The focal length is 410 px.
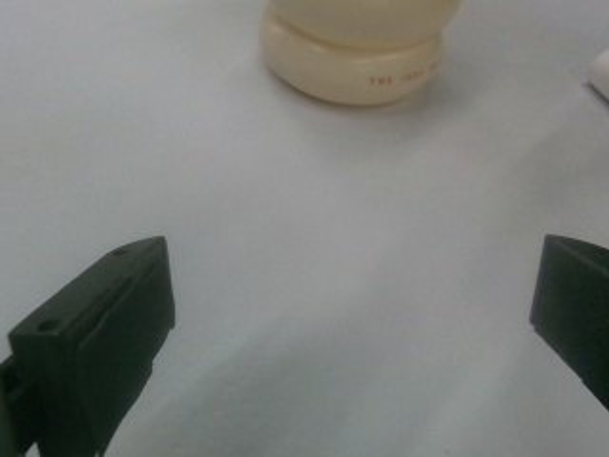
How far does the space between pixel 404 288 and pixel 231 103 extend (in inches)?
5.10

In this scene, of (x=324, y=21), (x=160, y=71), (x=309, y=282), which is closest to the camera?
(x=309, y=282)

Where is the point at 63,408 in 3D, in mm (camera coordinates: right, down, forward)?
(-35, 26, 61)

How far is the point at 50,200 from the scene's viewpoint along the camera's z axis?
0.166 metres

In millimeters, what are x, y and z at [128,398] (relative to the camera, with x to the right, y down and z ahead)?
(-31, 31, 74)

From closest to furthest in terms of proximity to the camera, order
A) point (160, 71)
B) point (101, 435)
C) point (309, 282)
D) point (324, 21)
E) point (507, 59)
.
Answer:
point (101, 435)
point (309, 282)
point (324, 21)
point (160, 71)
point (507, 59)

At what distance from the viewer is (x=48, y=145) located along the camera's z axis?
0.606 feet

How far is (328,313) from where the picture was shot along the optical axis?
147mm

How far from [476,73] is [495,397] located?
0.201 metres

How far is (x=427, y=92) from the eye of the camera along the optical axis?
9.38 inches

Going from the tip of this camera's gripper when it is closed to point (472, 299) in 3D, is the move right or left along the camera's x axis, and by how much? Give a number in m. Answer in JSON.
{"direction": "right", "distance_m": 0.052}

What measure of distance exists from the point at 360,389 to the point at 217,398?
0.045 meters

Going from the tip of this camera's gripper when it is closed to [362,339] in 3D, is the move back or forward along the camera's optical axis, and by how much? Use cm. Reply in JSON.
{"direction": "forward", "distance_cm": 2.9}

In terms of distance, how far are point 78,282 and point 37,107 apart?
168mm

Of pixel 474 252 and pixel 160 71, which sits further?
pixel 160 71

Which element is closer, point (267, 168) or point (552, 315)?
point (552, 315)

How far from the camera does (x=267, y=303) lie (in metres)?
0.147

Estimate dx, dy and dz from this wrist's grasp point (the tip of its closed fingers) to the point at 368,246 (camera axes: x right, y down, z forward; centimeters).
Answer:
(1.4, 0.0, 5.3)

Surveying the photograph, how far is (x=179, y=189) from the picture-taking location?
0.578 feet

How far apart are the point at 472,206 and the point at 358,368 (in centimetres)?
9.5

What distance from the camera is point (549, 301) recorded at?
85 millimetres

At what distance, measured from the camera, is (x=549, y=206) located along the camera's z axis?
190mm

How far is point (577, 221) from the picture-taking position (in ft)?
0.608

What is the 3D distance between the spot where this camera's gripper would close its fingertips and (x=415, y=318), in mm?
52

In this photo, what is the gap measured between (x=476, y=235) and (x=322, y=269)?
7.0 cm

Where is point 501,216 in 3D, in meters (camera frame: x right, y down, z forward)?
(0.088, -0.006, 0.183)

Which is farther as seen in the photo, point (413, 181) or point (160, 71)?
point (160, 71)
